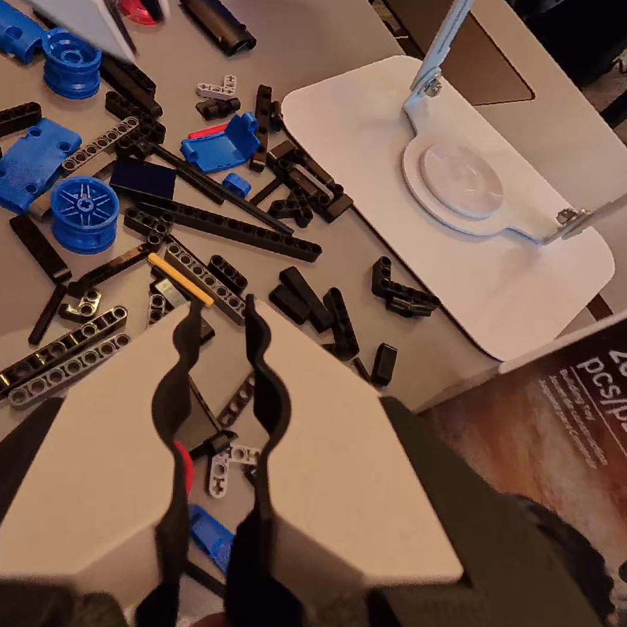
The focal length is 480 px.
From the camera's viewpoint, the farther of the yellow stick @ <180, 278> and point <373, 203> is point <373, 203>.
From the camera's viewpoint, the farther of point <530, 393> and point <492, 228> is point <492, 228>.
From the camera's viewpoint, the farther of point <307, 583> and point <143, 39> is point <143, 39>.
From the camera's viewpoint, the farther of point <511, 173> and point <626, 160> is point <626, 160>.
